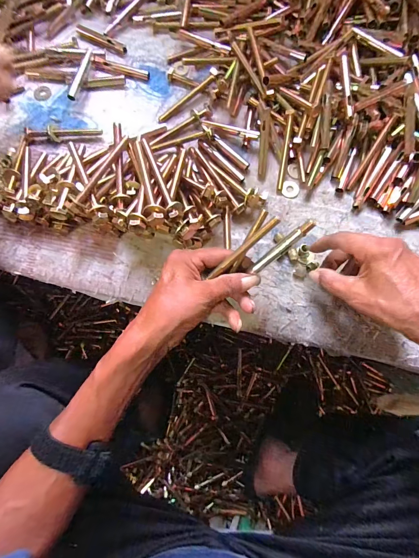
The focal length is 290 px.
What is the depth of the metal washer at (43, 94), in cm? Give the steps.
Opposite edges: (33, 93), (51, 93)
True span: about 2.6 cm
Apparent span = 51 - 33 = 18 px
Distance = focal length * true span / apparent span = 290 * 2.6 / 18 = 41.9 cm
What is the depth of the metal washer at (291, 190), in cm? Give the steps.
Opposite edges: (290, 180), (290, 198)
True span: about 2.5 cm
Apparent span = 198 - 180 = 18 px
Distance = focal length * true span / apparent span = 290 * 2.5 / 18 = 40.3 cm
